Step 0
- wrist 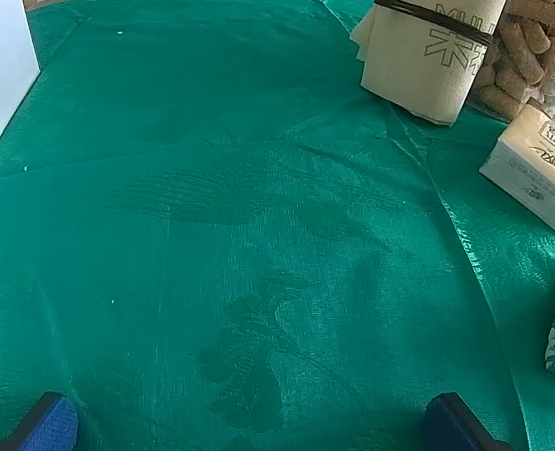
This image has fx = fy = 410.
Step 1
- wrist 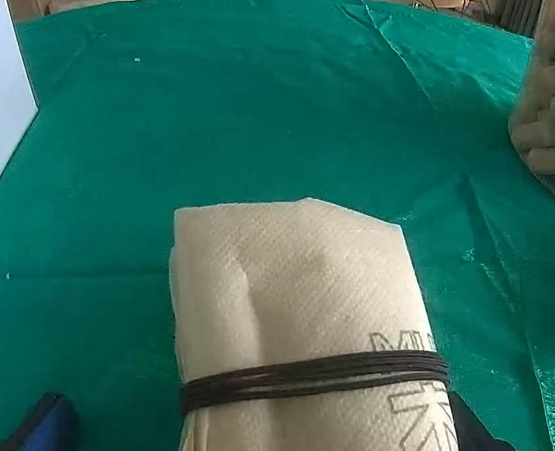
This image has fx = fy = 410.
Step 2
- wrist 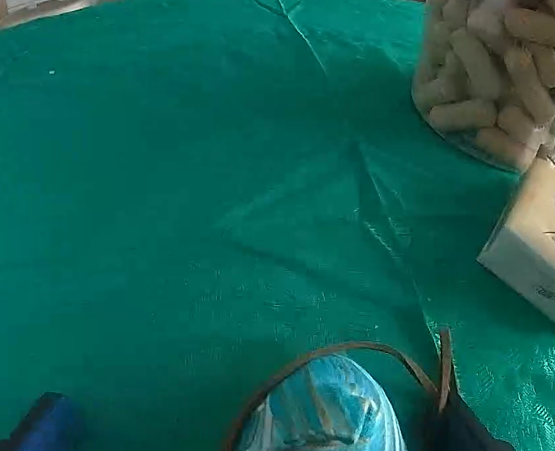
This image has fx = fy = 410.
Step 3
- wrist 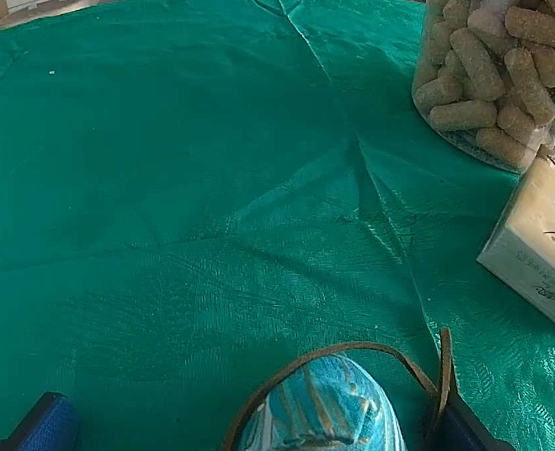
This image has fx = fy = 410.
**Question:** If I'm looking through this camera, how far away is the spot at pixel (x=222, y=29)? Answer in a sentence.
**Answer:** It's roughly 0.292 m from the lens.

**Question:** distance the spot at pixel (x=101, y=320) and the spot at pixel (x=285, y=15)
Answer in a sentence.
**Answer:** The distance is about 0.298 m.

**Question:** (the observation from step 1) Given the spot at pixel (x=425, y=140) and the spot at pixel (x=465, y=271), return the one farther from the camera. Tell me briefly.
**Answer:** Farther: the spot at pixel (x=425, y=140)

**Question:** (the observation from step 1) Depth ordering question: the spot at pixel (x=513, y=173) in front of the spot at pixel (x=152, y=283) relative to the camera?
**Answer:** No.

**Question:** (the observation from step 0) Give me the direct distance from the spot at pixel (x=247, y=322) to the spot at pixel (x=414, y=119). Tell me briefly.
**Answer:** About 0.151 m.

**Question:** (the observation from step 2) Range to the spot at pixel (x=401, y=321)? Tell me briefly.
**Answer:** About 0.124 m.

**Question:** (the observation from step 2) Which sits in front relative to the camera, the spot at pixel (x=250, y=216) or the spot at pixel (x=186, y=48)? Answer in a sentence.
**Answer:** The spot at pixel (x=250, y=216) is closest.

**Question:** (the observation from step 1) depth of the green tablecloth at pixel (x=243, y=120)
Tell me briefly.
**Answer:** 0.212 m, roughly.

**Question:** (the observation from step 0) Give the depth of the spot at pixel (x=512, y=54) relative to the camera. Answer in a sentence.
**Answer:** I'd estimate 0.196 m.

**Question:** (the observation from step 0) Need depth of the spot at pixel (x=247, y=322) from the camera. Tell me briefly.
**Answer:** Looks like 0.122 m.

